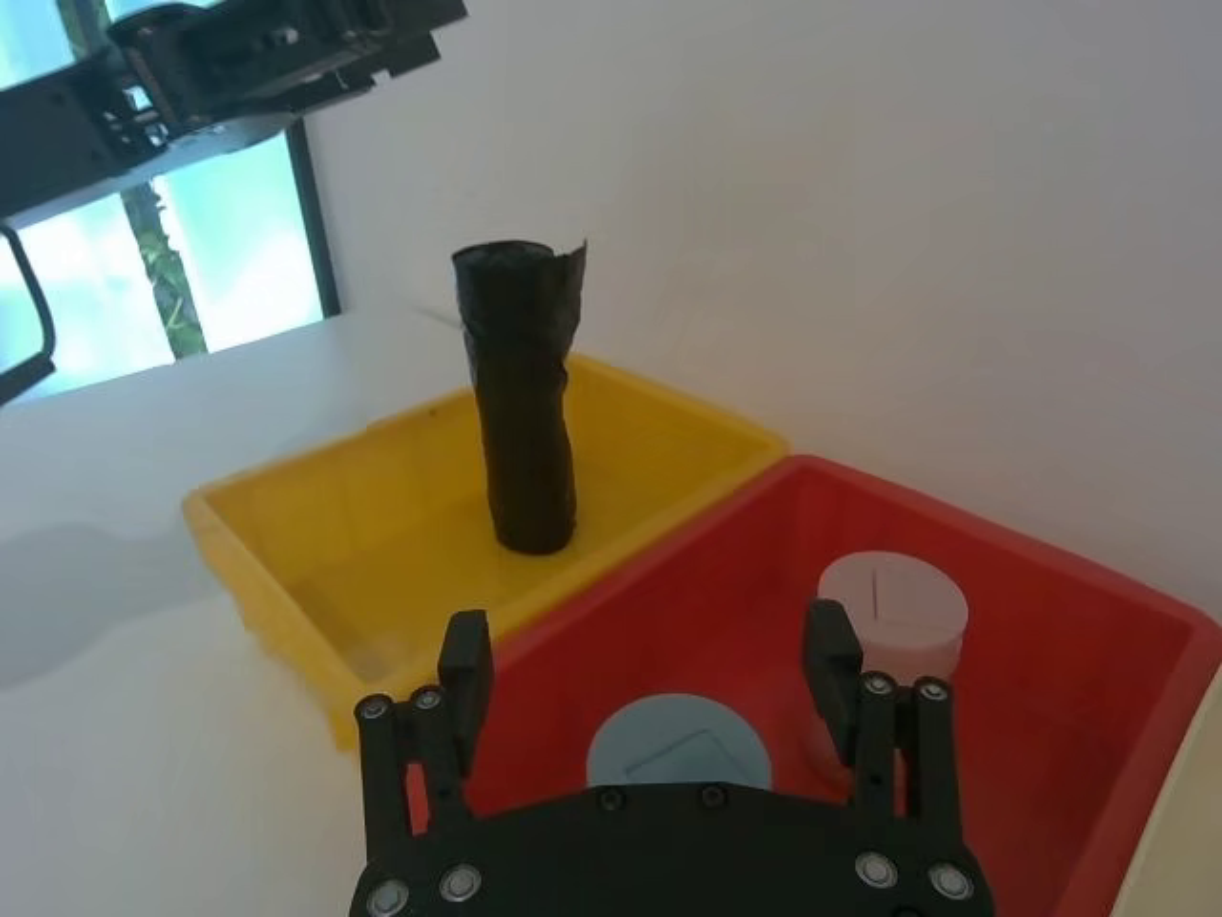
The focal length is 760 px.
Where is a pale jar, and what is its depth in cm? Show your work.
Position in the image: (888, 608)
Edges: (822, 582), (962, 643)
Span in the image = √((962 − 822)² + (643 − 582)²) = 153 px
Actual span ≈ 4.9 cm
Depth = focal length × actual span ÷ span in the image = 760 × 4.9 ÷ 153 = 24.3 cm
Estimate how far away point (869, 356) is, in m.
0.404
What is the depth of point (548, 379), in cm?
36.1
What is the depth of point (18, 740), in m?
0.317
